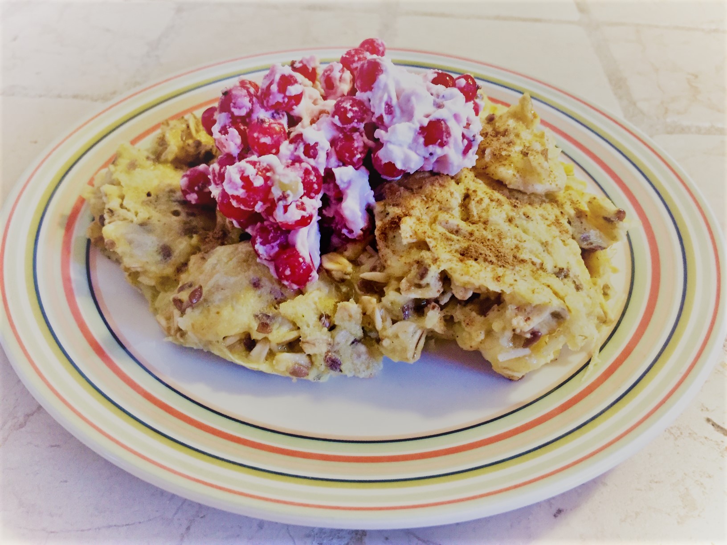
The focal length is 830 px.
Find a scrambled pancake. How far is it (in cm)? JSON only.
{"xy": [390, 284], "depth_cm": 22.7}
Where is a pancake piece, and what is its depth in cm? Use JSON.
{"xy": [217, 272], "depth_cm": 23.2}
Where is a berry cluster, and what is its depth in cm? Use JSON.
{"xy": [327, 150], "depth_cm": 23.0}
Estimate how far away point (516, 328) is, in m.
0.217
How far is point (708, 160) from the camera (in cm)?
33.6
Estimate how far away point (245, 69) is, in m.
0.319
